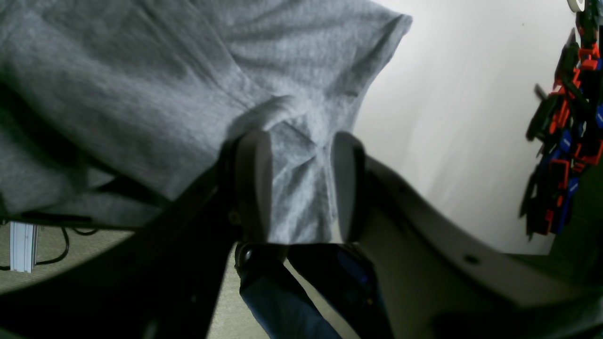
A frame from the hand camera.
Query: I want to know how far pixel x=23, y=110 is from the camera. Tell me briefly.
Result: Roughly 13.9 centimeters.
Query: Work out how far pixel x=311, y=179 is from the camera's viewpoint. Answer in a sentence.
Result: The camera is 24.7 centimeters from pixel x=311, y=179.
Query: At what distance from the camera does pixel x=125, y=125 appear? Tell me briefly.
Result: About 15.3 centimeters from the camera.
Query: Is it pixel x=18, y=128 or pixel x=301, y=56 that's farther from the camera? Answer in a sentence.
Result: Pixel x=301, y=56 is the more distant one.
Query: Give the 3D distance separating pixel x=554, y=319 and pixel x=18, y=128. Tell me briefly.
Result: 22.6 centimeters
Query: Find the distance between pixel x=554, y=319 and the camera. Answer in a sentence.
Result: Pixel x=554, y=319 sits about 3.9 centimeters away.
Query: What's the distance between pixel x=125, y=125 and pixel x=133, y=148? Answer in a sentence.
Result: The distance is about 1.4 centimeters.
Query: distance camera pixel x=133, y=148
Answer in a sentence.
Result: The camera is 15.7 centimeters from pixel x=133, y=148.
